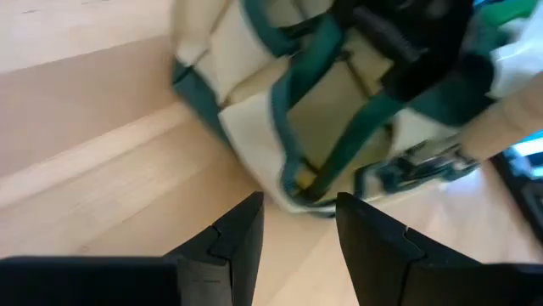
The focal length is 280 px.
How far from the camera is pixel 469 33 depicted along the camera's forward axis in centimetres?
8.9

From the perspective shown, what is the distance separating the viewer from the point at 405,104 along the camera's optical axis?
100mm

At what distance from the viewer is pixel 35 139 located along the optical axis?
13.5cm

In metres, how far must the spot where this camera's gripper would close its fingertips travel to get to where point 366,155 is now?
0.041

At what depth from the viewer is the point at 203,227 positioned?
16.9 cm

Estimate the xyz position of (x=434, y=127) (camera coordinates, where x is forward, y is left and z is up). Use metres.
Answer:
(0.115, -0.068, 0.012)

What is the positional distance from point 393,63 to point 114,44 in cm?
16.5

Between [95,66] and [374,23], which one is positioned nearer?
[374,23]

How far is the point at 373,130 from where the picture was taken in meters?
0.109

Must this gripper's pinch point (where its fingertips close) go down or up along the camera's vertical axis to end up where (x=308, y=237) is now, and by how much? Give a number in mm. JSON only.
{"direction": "down", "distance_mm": 44}

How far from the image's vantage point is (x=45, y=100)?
0.142m

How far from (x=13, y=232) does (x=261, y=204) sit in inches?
4.63

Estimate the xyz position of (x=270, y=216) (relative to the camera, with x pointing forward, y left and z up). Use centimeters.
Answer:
(19.8, 0.3, -4.3)

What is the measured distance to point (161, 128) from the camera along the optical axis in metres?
0.172

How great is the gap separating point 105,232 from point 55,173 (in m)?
0.038

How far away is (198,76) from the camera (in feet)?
0.567

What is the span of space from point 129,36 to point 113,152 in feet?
0.262

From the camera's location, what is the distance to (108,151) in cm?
15.2

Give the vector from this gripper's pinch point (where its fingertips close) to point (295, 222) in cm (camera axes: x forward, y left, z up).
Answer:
(9.8, -0.6, -3.1)

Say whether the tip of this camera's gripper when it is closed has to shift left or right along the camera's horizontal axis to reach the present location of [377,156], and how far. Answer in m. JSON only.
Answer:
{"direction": "right", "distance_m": 0.037}

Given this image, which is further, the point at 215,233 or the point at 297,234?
the point at 297,234

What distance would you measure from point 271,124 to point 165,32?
0.421 feet

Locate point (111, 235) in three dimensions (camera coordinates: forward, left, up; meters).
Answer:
(0.142, 0.085, -0.041)

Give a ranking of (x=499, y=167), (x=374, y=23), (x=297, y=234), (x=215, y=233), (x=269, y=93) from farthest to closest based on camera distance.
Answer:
(x=499, y=167)
(x=297, y=234)
(x=269, y=93)
(x=374, y=23)
(x=215, y=233)

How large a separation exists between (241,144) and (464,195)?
0.370m

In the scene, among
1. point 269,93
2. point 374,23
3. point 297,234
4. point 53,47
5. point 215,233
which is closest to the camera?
point 215,233

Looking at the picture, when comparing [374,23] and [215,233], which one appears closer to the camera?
[215,233]
